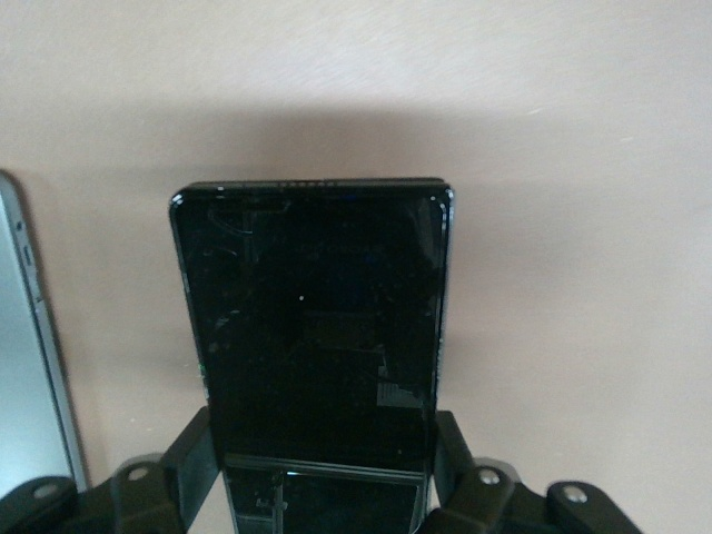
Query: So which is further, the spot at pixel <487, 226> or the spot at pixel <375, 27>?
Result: The spot at pixel <487, 226>.
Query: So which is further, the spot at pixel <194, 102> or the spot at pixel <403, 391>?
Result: The spot at pixel <194, 102>.
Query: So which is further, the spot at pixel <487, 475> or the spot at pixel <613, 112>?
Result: The spot at pixel <613, 112>.
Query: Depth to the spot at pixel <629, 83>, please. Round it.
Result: 6 in.
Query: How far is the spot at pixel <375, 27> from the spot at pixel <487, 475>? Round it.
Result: 6 in.
